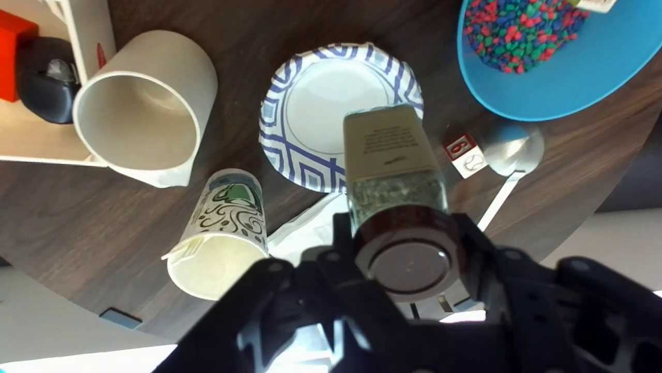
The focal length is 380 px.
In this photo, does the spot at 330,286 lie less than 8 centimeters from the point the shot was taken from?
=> no
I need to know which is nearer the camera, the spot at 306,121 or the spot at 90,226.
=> the spot at 306,121
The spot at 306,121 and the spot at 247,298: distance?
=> approx. 28.4 centimeters
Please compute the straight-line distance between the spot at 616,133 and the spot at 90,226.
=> approx. 60.0 centimeters
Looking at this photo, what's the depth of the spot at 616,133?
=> approx. 42.4 centimeters
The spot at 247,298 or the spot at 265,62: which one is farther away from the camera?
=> the spot at 265,62
